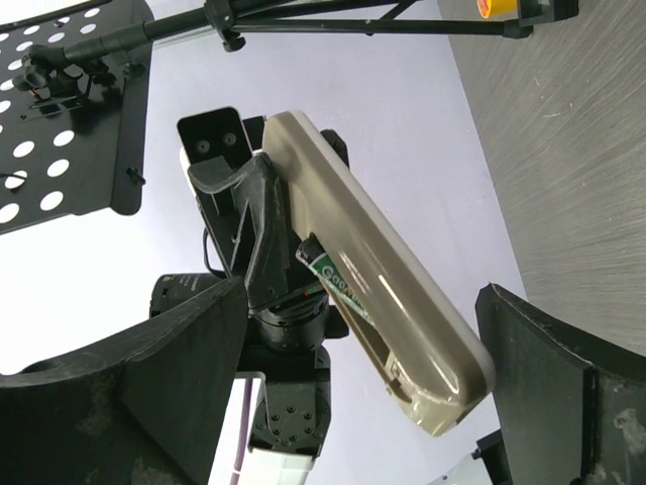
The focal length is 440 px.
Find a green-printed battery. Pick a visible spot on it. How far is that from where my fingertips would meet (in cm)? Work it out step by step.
Where the fingertips would meet: at (361, 293), depth ≈ 14.9 cm
Green-printed battery: at (313, 257), depth ≈ 15.7 cm
Ahead = object depth − fingertip depth = 15.7 − 14.9 = 0.8 cm
Right of the fingertips ≈ -1.8 cm
Down from the fingertips ≈ -1.2 cm
Total distance = √(ahead² + right² + down²) = √(0.8² + (-1.8)² + (-1.2)²) = 2.3 cm
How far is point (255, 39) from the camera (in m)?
0.79
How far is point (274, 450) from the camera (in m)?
0.33
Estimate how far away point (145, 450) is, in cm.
8.5
